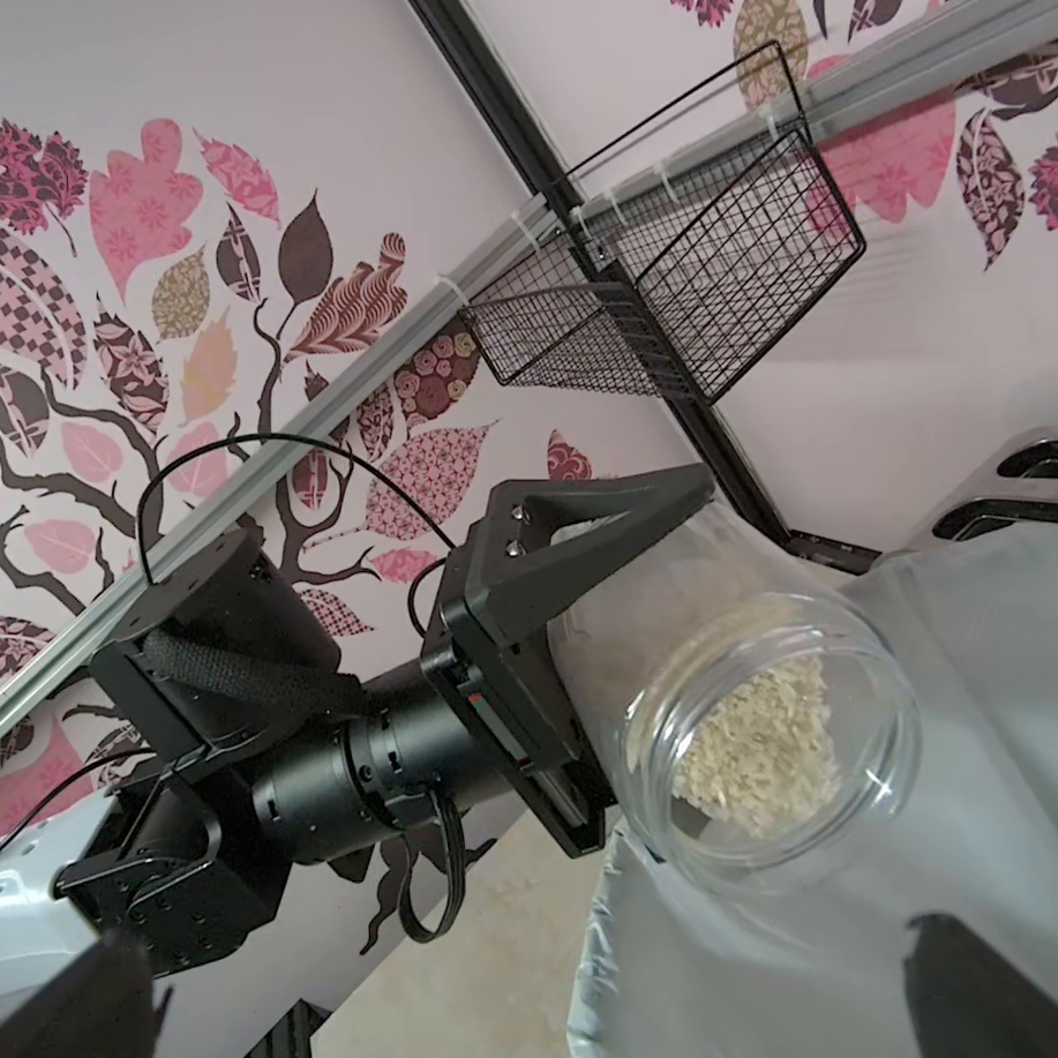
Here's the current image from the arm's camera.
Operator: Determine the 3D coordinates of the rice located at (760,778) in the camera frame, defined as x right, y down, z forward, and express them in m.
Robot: (0.059, 0.060, 0.199)
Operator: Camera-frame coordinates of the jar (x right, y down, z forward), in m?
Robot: (0.055, 0.042, 0.198)
